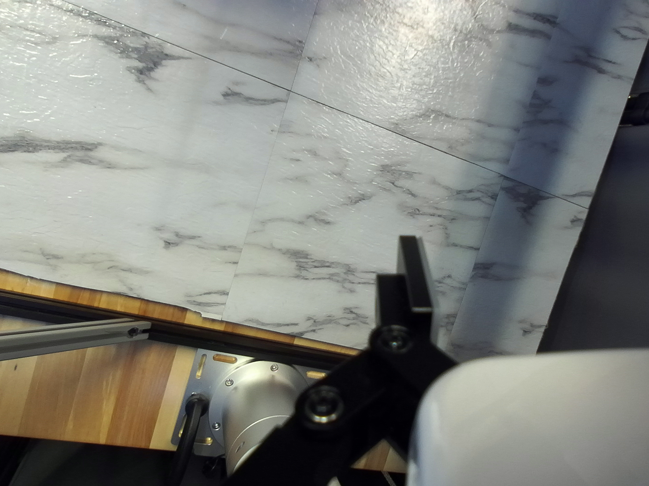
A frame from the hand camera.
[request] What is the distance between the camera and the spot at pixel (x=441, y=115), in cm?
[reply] 59.4 centimeters
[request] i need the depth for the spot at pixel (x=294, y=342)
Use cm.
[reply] 59.7 centimeters
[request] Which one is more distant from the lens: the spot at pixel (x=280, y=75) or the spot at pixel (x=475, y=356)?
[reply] the spot at pixel (x=475, y=356)
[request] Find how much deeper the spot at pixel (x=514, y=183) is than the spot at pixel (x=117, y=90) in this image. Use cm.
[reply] 13.6 centimeters
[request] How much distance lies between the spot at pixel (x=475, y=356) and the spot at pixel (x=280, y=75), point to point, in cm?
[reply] 46.0 centimeters
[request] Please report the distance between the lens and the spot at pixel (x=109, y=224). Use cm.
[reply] 52.0 centimeters
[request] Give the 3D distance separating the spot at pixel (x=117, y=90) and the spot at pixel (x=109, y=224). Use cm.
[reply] 13.9 centimeters
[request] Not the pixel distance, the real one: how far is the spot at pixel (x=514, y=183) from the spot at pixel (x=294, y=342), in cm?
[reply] 36.4 centimeters
